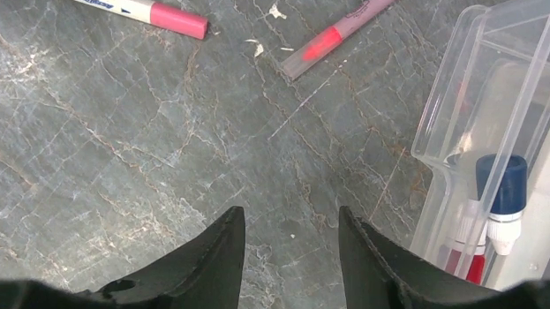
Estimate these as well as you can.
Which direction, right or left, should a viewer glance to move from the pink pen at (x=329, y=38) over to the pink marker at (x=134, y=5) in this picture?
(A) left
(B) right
(A) left
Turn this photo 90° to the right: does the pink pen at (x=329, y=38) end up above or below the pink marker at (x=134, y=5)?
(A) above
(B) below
(B) below
